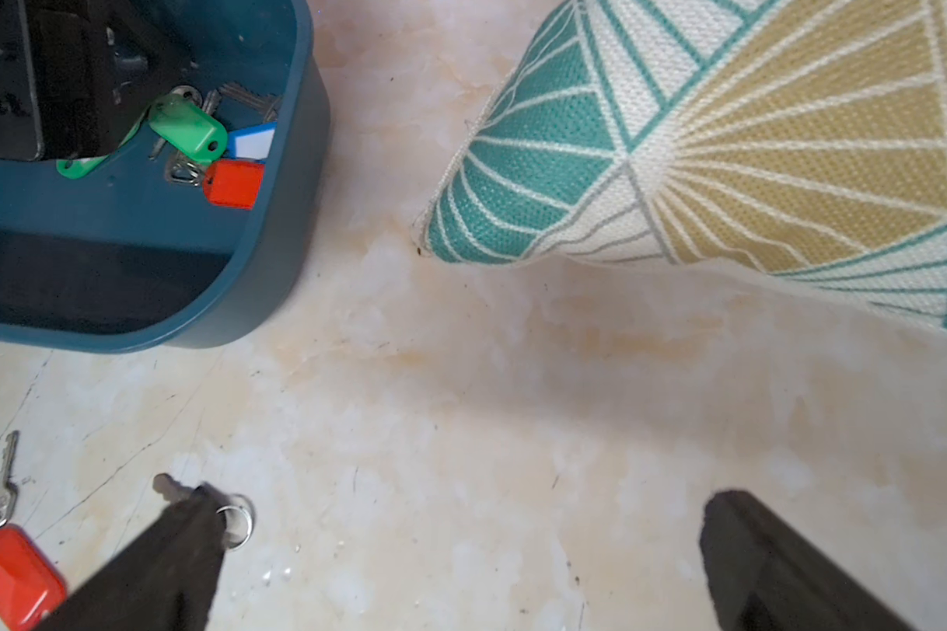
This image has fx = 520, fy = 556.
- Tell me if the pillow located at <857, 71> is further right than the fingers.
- Yes.
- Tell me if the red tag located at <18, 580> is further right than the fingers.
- No.
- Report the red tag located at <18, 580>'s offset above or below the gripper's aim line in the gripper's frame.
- Down 12.1 cm.
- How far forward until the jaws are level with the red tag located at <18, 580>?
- 6.8 cm.
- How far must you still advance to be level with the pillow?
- 6.3 cm.
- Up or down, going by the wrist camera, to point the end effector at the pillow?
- Up.
